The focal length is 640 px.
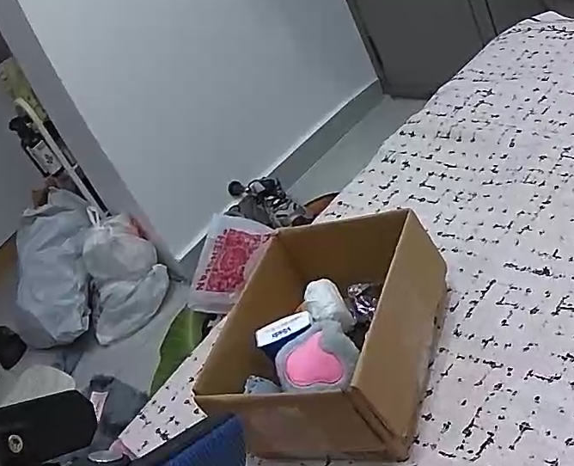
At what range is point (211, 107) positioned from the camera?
1.721 metres

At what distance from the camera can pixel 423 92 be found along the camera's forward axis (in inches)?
78.20

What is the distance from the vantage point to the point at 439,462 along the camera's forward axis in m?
0.444

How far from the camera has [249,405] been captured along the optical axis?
470 mm

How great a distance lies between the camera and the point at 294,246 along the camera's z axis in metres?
0.630

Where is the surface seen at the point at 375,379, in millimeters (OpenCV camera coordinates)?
(61, 103, 441)

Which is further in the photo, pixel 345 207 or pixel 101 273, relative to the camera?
pixel 101 273

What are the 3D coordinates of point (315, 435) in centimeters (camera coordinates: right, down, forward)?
(1.8, 15.2, 46.9)

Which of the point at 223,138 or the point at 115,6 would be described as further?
the point at 223,138

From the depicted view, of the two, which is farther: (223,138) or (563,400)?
(223,138)

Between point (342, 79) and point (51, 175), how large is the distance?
37.05 inches

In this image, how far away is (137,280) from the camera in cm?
166.5

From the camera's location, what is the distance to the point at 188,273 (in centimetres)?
172.2

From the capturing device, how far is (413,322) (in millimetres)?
502

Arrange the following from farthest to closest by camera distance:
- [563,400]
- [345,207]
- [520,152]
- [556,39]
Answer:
[556,39] > [345,207] > [520,152] > [563,400]

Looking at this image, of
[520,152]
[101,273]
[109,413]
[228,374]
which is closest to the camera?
[228,374]

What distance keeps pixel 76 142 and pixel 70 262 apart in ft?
1.061

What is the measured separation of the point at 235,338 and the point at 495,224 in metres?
0.279

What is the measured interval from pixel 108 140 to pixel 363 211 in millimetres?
993

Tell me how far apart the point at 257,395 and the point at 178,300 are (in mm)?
1267

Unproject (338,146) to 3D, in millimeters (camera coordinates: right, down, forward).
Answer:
(154, -266, 1976)

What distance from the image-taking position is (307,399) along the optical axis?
439 millimetres

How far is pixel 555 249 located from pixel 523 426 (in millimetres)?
191
